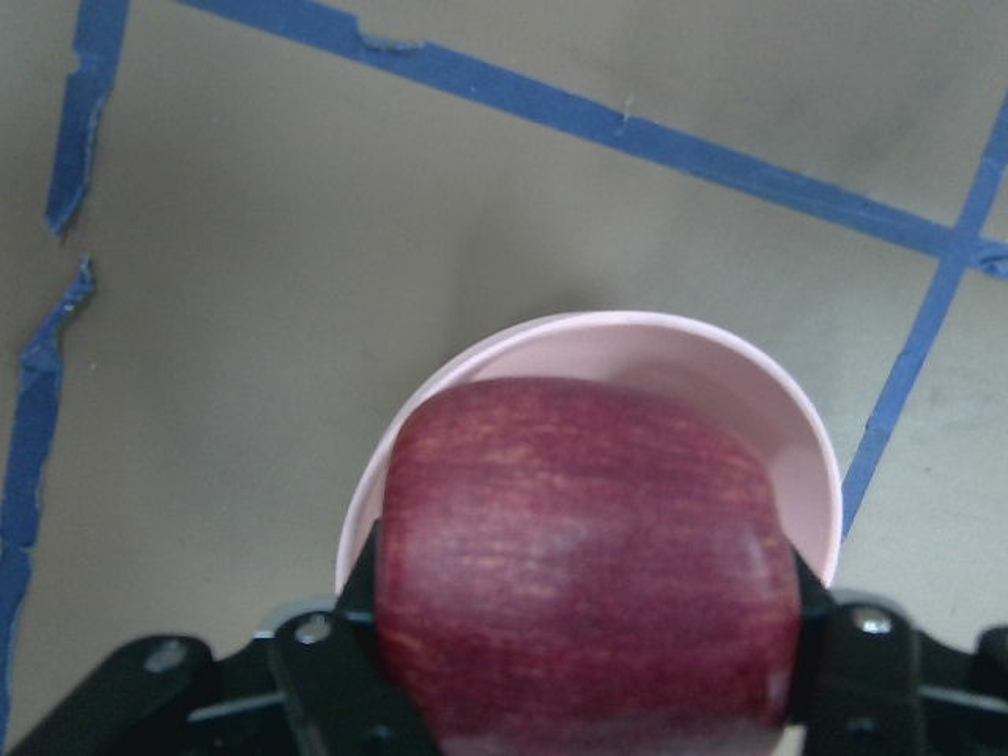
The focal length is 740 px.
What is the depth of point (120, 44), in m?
0.169
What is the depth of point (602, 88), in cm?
19.4
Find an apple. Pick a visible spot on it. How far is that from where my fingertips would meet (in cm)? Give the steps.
Where the fingertips would meet: at (569, 554), depth: about 15.9 cm
Apple: at (586, 589), depth: about 10.7 cm
Ahead = object depth - fingertip depth = 10.7 - 15.9 = -5.2 cm
Right of the fingertips: about -0.1 cm
Down from the fingertips: about -0.8 cm
Straight-line distance = sqrt(ahead^2 + right^2 + down^2) = sqrt((-5.2)^2 + (-0.1)^2 + (-0.8)^2) = 5.3 cm
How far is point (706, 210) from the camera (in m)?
0.209
